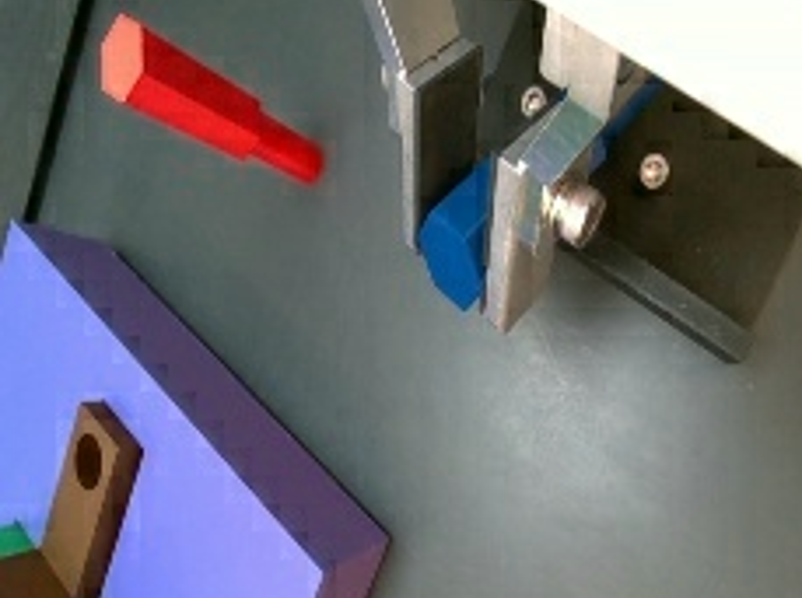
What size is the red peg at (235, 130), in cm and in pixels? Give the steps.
True size ≈ 9.6 cm
Edge pixels: (103, 45), (312, 180)
Size in the image = √((312 − 103)² + (180 − 45)²) = 249 px
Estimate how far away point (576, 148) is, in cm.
11.1
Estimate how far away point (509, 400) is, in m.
0.228
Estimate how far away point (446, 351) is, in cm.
24.0
